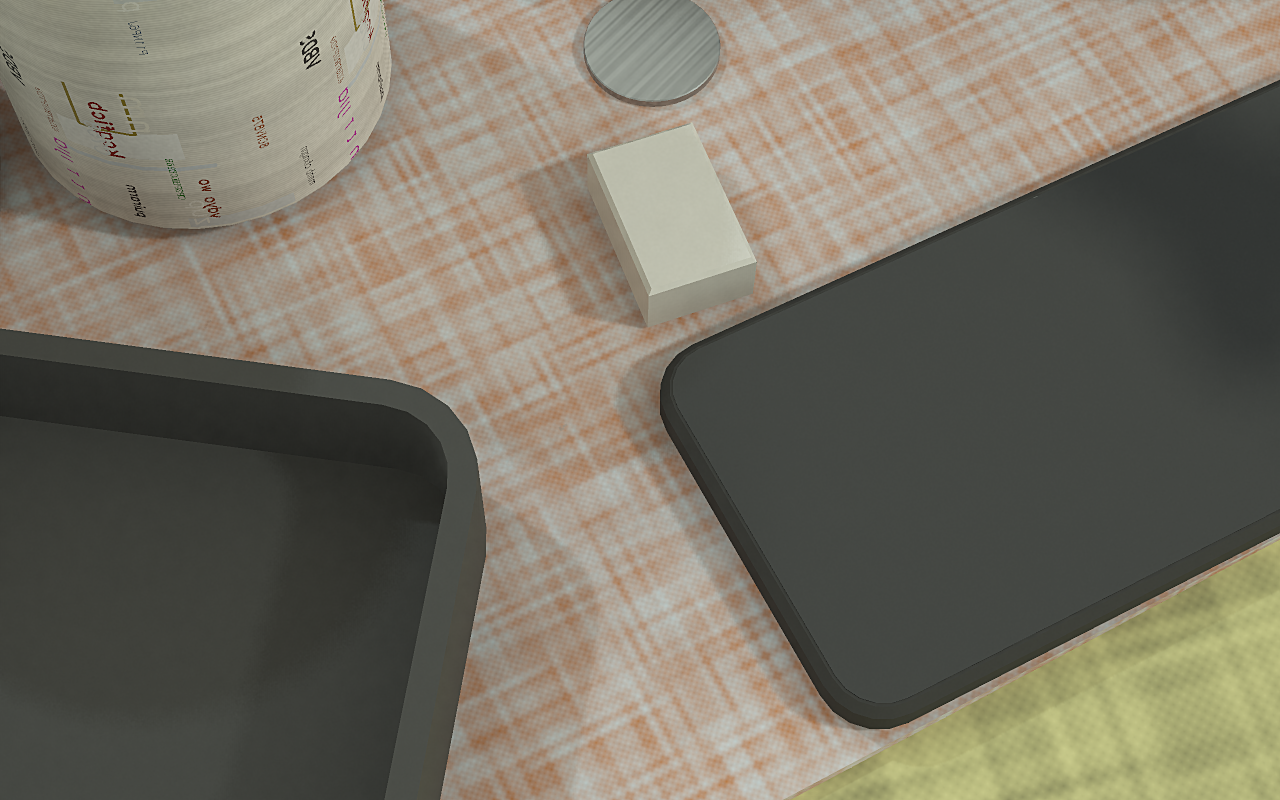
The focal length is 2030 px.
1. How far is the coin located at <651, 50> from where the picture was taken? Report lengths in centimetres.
37.3 centimeters
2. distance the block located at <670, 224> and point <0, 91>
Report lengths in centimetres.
12.7 centimeters
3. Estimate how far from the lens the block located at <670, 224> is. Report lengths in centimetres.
34.4 centimeters
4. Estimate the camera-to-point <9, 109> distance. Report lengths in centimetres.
36.8 centimeters
